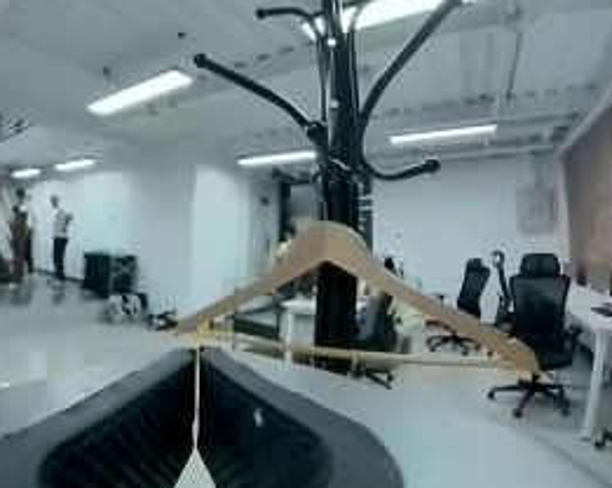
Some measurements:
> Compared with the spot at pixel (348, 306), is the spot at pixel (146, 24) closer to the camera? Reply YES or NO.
NO
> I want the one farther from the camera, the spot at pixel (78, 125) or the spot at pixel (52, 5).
The spot at pixel (78, 125)
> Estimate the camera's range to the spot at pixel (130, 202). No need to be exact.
Around 4.9 m
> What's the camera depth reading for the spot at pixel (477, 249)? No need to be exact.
Around 5.4 m
